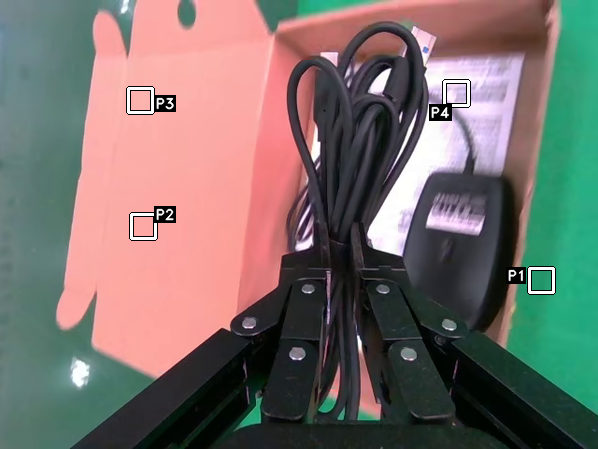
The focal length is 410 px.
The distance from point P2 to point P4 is 273 millimeters.
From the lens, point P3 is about 376 millimeters away.
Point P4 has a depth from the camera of 244 millimeters.
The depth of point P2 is 362 millimeters.
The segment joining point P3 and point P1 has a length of 351 millimeters.
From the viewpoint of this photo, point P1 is 215 millimeters away.
